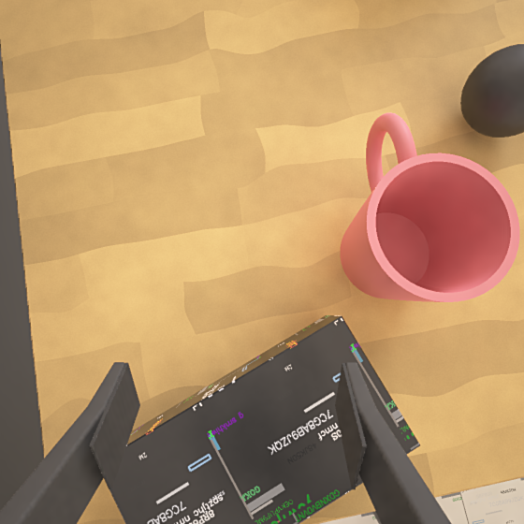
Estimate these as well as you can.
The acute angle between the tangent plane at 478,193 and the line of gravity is 3 degrees.
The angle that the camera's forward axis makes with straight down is 8 degrees.
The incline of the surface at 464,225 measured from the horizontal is 87 degrees.
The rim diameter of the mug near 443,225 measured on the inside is 7 cm.
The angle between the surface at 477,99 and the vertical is 13 degrees.
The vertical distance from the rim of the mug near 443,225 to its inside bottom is 7 cm.
